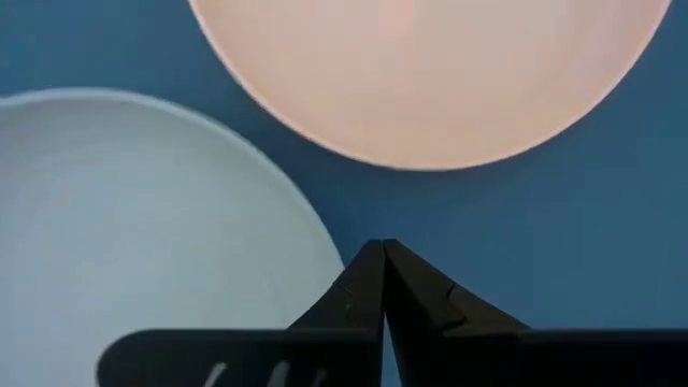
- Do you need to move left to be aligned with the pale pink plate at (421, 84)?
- No.
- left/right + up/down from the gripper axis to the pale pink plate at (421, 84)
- 2.1 centimetres to the right, 5.0 centimetres up.
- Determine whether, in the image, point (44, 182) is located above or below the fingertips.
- Above.
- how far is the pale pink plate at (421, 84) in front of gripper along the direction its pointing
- 5.4 centimetres.
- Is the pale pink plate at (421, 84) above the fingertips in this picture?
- Yes.
